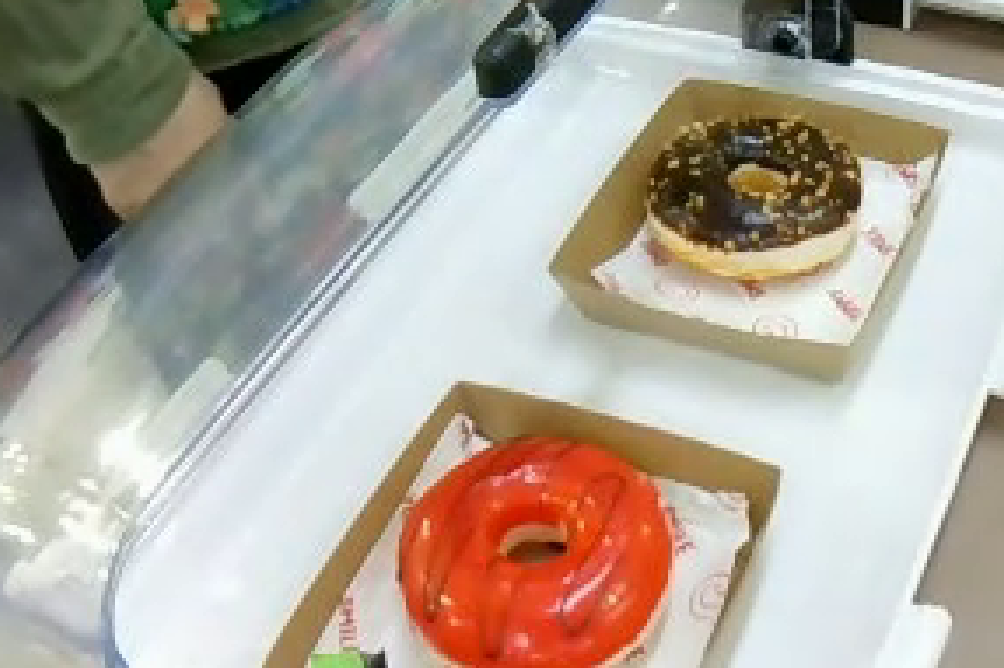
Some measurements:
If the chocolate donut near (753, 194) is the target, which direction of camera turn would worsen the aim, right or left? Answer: left
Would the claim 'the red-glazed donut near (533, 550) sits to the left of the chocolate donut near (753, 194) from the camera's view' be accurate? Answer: yes
